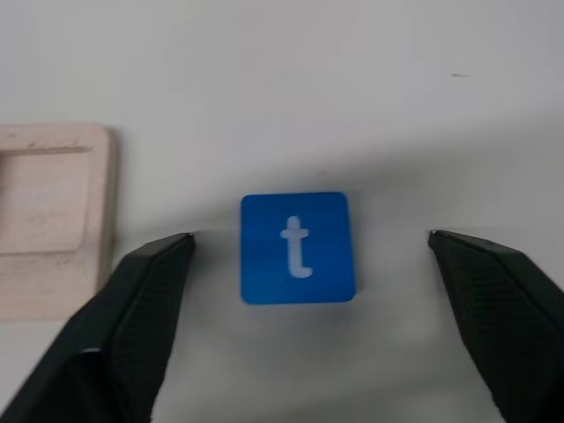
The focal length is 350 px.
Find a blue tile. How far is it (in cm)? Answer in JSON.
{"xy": [296, 248], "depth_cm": 9.4}
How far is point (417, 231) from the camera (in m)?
0.105
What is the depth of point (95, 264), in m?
0.098
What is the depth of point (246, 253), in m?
0.094
